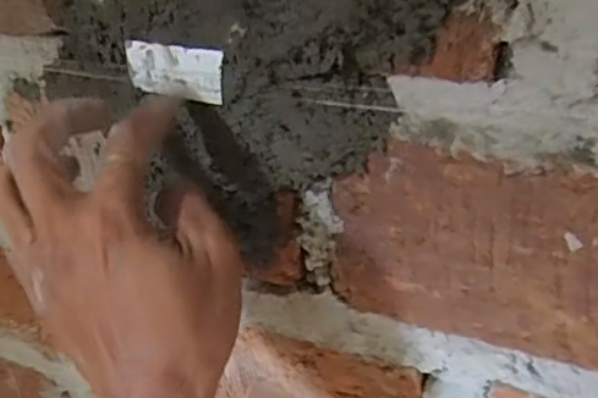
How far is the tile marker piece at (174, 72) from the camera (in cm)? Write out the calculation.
Edges: (127, 66), (222, 77)
True span ≈ 4.6 cm
Apparent span = √((222 - 127)² + (77 - 66)²) = 96 px
Focal length ≈ 690 px
Depth = focal length · true span / apparent span = 690 · 4.6 / 96 = 33.1 cm
